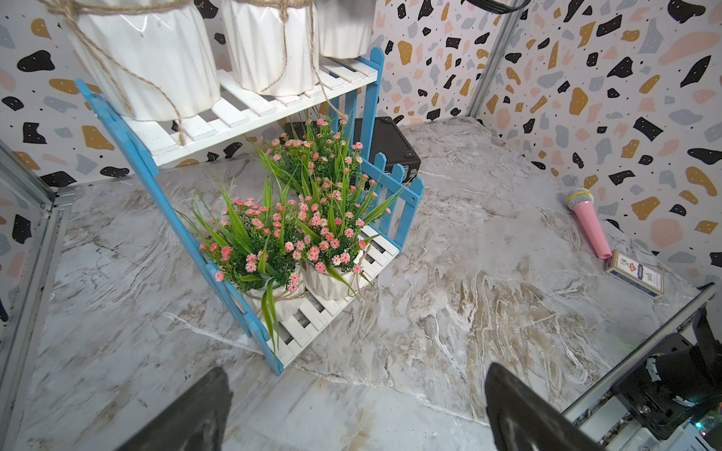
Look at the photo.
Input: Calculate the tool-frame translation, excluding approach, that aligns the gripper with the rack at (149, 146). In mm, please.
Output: left 158mm; up 57mm
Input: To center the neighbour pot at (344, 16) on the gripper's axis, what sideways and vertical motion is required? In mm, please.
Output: left 12mm; up 157mm
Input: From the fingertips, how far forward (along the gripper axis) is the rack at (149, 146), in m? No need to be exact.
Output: roughly 0.14m
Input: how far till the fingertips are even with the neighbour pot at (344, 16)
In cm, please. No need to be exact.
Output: roughly 26cm
